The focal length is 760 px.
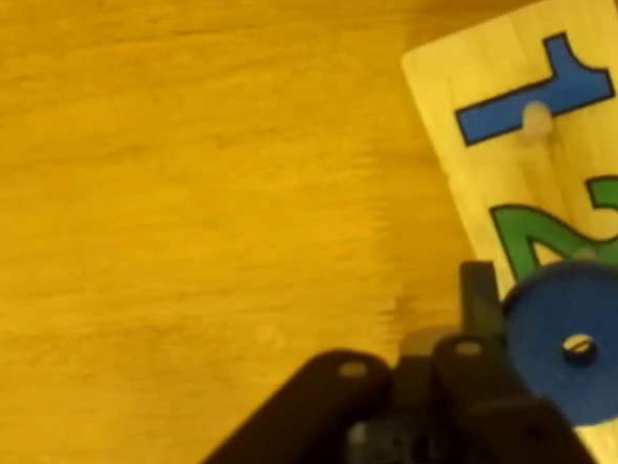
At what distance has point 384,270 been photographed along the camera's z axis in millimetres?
221

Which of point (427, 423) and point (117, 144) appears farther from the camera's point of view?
point (117, 144)

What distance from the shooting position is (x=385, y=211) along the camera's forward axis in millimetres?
215

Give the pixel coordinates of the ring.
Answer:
(582, 303)

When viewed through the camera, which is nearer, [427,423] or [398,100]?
[427,423]

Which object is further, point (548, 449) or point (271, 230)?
point (271, 230)

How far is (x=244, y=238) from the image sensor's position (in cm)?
22.8

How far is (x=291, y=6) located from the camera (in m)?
0.201

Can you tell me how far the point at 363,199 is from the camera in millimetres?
215

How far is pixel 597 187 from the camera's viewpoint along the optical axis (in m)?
0.194

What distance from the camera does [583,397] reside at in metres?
0.153

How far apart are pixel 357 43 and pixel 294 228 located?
0.056 m

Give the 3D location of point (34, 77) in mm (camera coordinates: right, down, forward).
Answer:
(-73, -42, 226)

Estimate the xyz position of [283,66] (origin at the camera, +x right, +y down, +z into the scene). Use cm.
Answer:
(-0.6, -4.4, 20.7)

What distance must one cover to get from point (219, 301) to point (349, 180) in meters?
0.056

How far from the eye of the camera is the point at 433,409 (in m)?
0.116

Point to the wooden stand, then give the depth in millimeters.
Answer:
(493, 168), 199 millimeters

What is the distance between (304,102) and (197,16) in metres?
0.035
